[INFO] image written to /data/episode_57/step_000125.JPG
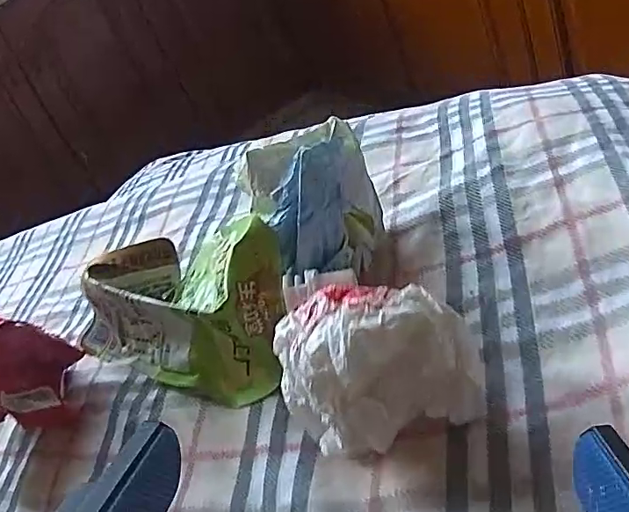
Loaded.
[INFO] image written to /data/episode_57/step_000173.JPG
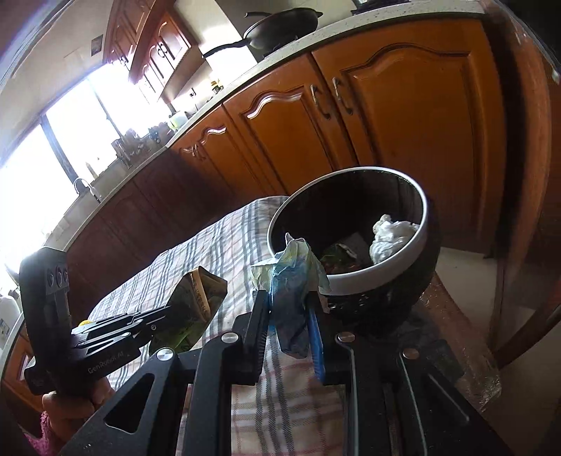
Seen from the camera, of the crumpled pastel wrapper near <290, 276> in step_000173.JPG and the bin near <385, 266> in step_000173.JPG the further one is the bin.
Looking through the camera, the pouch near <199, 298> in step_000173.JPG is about 0.172 m away.
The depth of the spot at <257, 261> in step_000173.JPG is 0.280 m.
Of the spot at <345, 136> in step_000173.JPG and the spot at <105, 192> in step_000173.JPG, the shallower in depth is the spot at <345, 136> in step_000173.JPG.
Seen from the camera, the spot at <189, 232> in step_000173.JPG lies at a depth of 1.615 m.
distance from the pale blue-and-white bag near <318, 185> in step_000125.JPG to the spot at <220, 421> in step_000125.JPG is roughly 0.101 m
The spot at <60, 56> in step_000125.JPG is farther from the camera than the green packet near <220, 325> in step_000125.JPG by 1.033 m.
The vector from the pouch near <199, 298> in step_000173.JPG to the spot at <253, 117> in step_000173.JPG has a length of 0.736 m.
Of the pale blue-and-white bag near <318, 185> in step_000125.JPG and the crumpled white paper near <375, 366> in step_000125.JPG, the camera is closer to the crumpled white paper.
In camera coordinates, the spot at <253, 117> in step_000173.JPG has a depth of 0.705 m.
